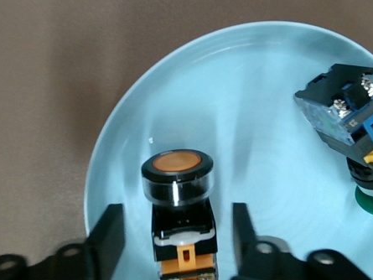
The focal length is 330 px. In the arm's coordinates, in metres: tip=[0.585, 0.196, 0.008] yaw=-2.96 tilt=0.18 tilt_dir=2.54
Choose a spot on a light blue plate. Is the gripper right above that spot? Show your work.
Light blue plate: at (263, 169)
Going straight down, the gripper lands at: (178, 219)
Offset right in the image ≈ 0.049 m
Offset up in the image ≈ 0.016 m
Image right, in the arm's axes = (cos(yaw), sin(yaw)) = (cos(-2.96), sin(-2.96)) = (-0.984, -0.181)
Image up, in the arm's axes = (-sin(yaw), cos(yaw)) = (0.181, -0.984)
Move = offset right × image right + offset up × image up = 0.049 × (-0.984, -0.181) + 0.016 × (0.181, -0.984) = (-0.045, -0.025) m
New position = tip + move = (0.585, 0.196) + (-0.045, -0.025) = (0.540, 0.171) m
Length of the move = √((-0.045)² + (-0.025)²) = 0.051 m
Lined up (within 0.02 m)? 0.051 ≥ 0.02, so no
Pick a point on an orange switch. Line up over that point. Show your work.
Orange switch: at (179, 181)
Going straight down, the gripper lands at: (178, 219)
Offset right in the image ≈ 0.000 m
Offset up in the image ≈ 0.029 m
Image right, in the arm's axes = (cos(yaw), sin(yaw)) = (cos(-2.96), sin(-2.96)) = (-0.984, -0.181)
Image up, in the arm's axes = (-sin(yaw), cos(yaw)) = (0.181, -0.984)
Move = offset right × image right + offset up × image up = 0.000 × (-0.984, -0.181) + 0.029 × (0.181, -0.984) = (0.005, -0.029) m
New position = tip + move = (0.585, 0.196) + (0.005, -0.029) = (0.590, 0.167) m
Length of the move = √(0.005² + (-0.029)²) = 0.029 m
Already lined up (within 0.02 m)? 0.029 ≥ 0.02, so no
